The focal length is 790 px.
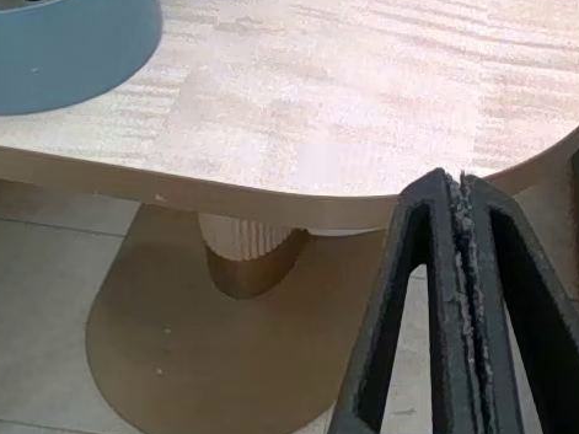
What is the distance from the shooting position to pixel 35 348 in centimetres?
113.4

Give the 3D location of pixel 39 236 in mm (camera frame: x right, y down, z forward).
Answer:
(-380, 31, 1268)

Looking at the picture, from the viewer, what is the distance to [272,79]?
0.364 meters

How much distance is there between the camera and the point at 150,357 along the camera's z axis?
3.676ft

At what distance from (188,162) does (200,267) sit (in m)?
0.906

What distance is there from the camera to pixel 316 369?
110.1 centimetres

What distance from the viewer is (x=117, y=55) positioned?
0.352 m

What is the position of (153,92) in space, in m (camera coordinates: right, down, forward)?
(-0.059, -0.054, 0.358)

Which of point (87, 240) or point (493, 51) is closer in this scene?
point (493, 51)

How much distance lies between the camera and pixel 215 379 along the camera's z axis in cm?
109.7

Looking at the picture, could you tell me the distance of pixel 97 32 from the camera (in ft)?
1.107

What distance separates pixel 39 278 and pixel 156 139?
937mm

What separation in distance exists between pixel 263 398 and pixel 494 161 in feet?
2.642

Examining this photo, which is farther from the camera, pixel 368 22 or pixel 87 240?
pixel 87 240

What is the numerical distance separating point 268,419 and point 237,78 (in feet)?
2.509

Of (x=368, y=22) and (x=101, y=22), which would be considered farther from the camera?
(x=368, y=22)

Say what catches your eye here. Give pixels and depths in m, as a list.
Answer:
- tray [7, 36]: 0.317 m

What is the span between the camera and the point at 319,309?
1165 millimetres
